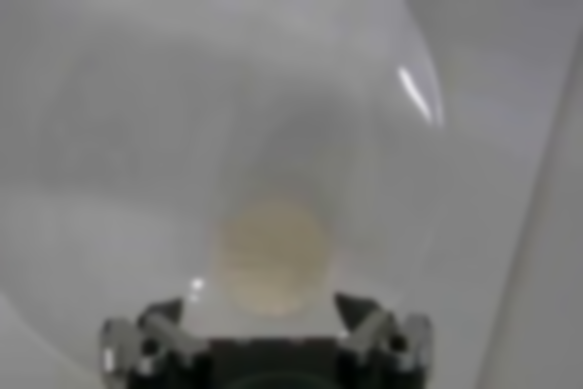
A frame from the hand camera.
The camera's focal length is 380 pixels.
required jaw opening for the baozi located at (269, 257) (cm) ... 8.2
